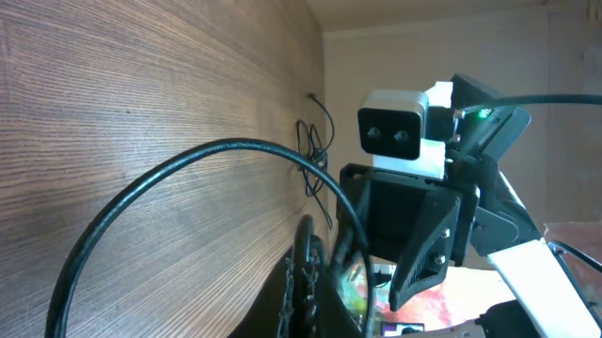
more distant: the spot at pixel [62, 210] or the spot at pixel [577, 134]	The spot at pixel [577, 134]
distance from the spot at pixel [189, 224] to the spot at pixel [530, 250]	34.0 cm
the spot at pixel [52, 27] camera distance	17.9 cm
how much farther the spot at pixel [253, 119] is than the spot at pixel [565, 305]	13.0 cm
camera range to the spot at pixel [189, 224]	30.4 cm
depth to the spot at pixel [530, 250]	30.0 cm
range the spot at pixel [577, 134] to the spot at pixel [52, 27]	113.7 cm
